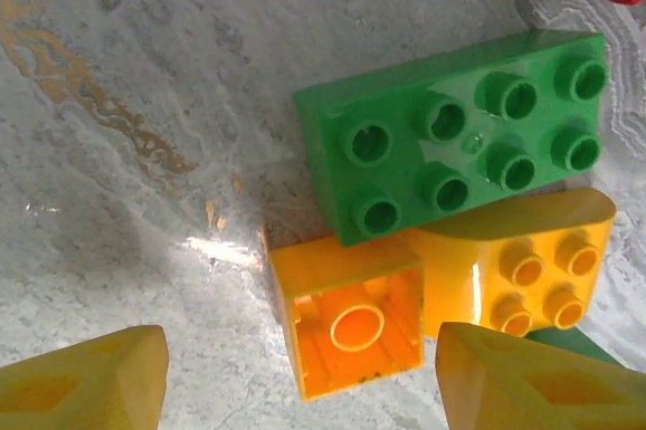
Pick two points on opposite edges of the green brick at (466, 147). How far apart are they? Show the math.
Physical size ≈ 3.4 cm
Edge pixels: (443, 55), (481, 203)
Size in pixels = √((481 − 443)² + (203 − 55)²) = 153 px
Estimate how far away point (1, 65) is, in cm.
8.3
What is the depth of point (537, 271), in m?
0.106
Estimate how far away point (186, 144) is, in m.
0.097
